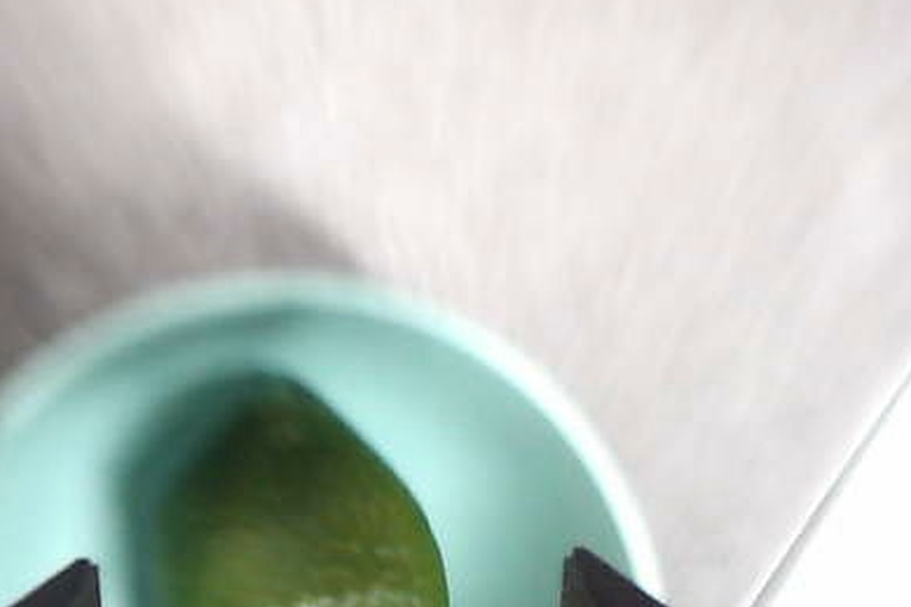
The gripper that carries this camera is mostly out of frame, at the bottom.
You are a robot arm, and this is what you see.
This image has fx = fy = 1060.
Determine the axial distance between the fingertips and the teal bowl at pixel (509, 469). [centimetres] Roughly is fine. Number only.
7
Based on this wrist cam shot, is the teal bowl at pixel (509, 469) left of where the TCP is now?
no
